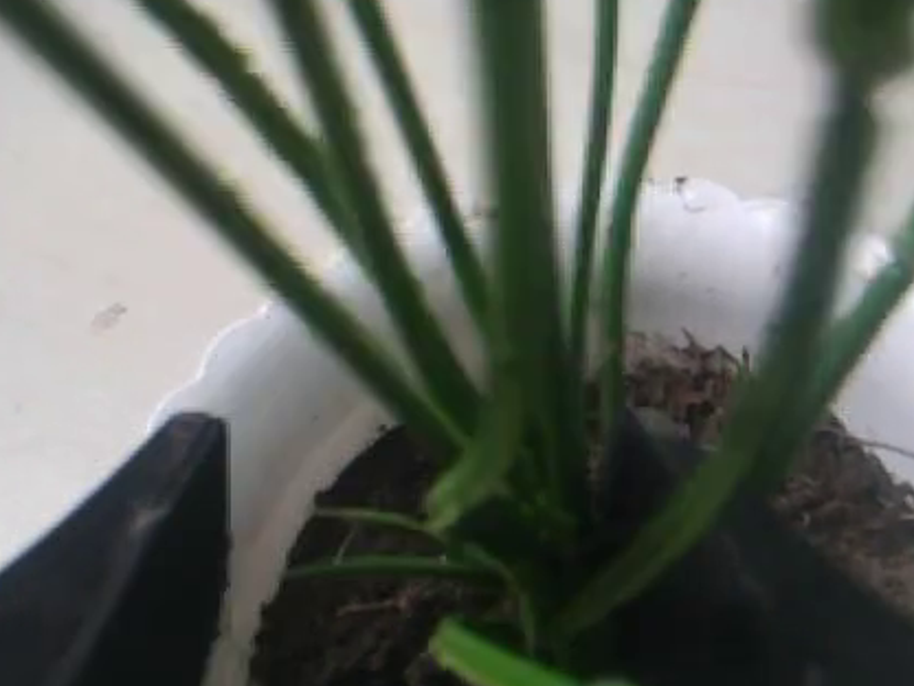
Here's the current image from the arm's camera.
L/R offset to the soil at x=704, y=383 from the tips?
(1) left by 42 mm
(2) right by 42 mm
2
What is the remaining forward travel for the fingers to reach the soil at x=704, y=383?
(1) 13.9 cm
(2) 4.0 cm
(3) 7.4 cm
2
